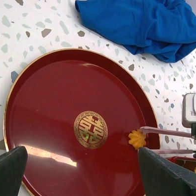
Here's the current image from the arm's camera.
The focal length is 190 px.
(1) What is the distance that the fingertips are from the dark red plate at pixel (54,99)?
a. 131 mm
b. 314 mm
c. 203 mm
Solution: c
